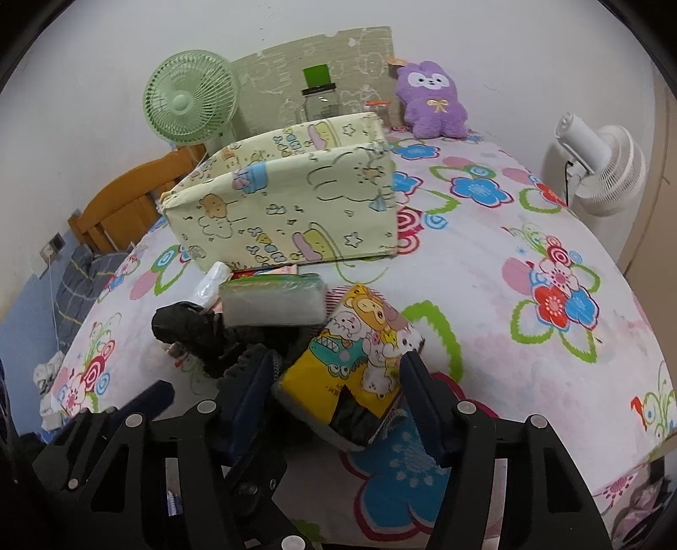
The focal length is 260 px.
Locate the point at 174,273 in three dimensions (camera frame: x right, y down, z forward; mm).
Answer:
(-201, -21, 279)

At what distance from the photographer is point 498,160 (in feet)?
1.071

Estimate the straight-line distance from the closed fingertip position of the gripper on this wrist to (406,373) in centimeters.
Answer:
4.0

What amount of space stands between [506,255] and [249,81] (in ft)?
2.247

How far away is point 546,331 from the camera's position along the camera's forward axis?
0.434ft

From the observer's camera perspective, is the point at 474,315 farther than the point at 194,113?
No

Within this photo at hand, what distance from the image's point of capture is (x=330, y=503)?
3.90 inches

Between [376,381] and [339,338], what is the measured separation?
2.5cm

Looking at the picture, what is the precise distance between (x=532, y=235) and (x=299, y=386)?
9.56 inches

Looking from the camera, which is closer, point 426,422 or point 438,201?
point 426,422

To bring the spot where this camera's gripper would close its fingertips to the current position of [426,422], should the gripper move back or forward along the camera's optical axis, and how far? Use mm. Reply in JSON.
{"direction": "back", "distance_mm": 55}

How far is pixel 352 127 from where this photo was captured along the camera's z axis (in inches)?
10.05

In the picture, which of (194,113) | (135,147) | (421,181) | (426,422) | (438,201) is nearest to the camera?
(426,422)

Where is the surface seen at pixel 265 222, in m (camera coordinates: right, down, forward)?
(-0.055, -0.053, 0.193)

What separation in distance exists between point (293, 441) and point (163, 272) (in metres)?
0.281

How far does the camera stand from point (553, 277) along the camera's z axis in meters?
0.158

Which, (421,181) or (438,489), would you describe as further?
(421,181)

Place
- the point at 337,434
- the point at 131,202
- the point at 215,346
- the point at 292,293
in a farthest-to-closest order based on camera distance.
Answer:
1. the point at 131,202
2. the point at 215,346
3. the point at 292,293
4. the point at 337,434

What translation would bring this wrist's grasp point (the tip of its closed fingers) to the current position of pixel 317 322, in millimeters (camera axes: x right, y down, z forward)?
(-9, -22, -12)

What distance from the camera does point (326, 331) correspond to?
11.1 centimetres

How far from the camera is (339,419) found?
95mm

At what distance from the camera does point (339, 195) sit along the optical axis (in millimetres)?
173

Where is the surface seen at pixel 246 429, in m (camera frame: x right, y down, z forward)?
(-0.028, 0.044, 0.071)

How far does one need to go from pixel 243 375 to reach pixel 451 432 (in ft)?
0.241

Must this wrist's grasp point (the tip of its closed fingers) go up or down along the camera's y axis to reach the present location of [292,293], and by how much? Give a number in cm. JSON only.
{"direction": "up", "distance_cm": 3.5}

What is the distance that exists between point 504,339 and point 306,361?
0.411 feet

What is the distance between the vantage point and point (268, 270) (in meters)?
0.233
